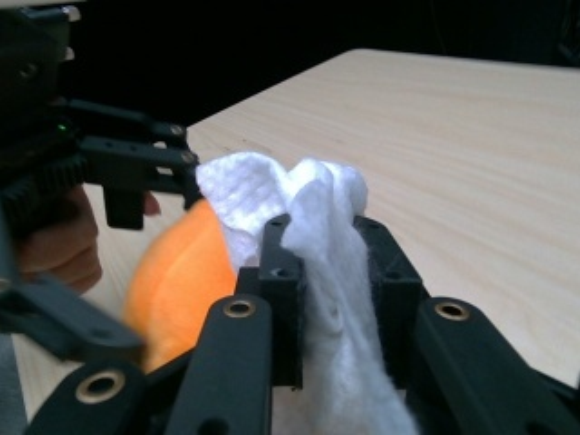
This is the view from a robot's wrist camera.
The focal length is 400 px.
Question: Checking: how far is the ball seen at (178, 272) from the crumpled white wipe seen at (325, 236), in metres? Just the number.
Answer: 0.046

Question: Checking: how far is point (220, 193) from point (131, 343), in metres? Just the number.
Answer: 0.046

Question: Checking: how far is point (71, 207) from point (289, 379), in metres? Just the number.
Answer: 0.149

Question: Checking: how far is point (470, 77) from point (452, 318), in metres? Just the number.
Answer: 0.509

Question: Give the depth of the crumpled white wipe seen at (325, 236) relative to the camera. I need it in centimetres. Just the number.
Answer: 8.4

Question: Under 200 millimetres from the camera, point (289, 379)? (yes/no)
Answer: Yes

